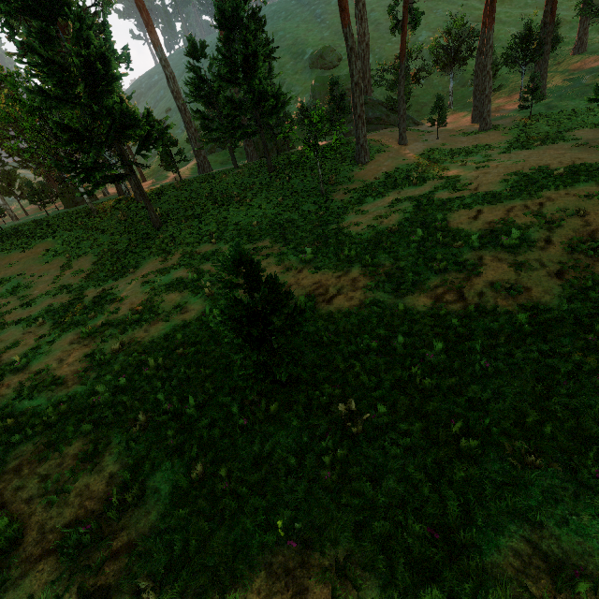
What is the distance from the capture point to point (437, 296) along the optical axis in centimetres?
891

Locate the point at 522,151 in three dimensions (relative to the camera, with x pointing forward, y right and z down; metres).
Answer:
(21.88, 16.30, -10.83)

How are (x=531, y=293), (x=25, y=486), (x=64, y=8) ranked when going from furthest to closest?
(x=64, y=8), (x=531, y=293), (x=25, y=486)

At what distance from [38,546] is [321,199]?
20425 millimetres

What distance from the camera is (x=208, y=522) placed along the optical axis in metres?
4.91

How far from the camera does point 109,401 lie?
316 inches

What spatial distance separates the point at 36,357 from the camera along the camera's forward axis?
1124cm

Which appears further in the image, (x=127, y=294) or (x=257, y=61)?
(x=257, y=61)

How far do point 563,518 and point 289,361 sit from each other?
448cm

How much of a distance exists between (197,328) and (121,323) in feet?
12.8

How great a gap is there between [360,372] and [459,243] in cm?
701

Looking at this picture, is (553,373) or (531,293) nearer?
(553,373)

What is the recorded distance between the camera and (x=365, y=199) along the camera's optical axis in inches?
781

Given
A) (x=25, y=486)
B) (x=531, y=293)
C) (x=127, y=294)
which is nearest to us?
(x=25, y=486)

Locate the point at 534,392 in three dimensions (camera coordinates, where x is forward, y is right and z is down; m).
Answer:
(5.55, 4.36, 1.73)

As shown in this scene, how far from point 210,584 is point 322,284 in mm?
8541

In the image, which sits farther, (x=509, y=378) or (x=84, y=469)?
(x=84, y=469)

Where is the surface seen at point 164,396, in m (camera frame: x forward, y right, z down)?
(7.37, -3.33, 2.38)

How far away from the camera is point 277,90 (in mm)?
24172

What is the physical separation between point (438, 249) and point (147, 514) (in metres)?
11.3

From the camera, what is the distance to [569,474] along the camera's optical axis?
13.9 ft

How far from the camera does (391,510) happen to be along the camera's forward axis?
4.37m

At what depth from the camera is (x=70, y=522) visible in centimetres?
546
